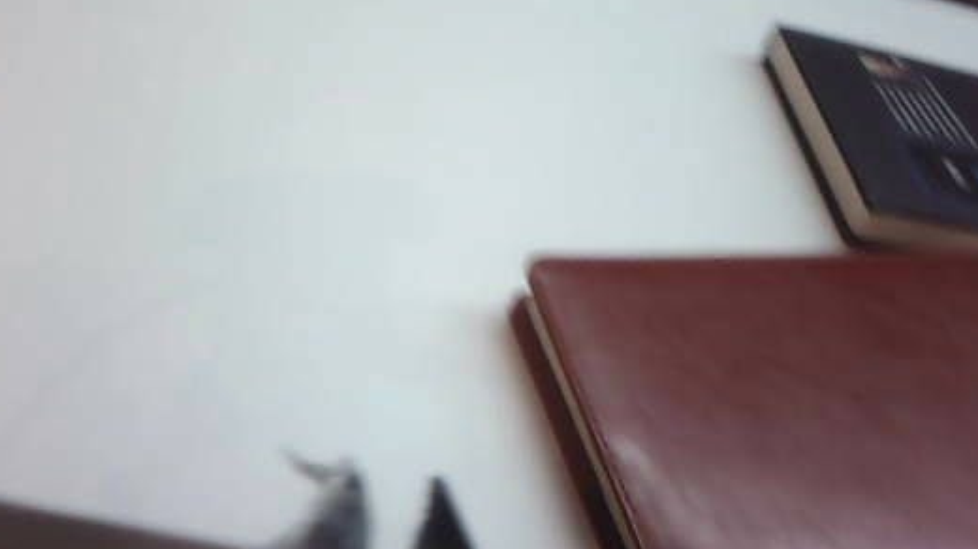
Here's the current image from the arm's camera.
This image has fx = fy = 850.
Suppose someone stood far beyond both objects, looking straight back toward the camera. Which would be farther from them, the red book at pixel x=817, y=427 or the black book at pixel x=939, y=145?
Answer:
The red book
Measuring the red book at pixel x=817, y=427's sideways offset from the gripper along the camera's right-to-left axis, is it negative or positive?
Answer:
Negative
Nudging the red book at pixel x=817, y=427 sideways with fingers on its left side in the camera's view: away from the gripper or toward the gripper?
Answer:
Away from the gripper
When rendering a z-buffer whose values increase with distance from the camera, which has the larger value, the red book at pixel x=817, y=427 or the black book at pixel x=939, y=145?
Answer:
The black book
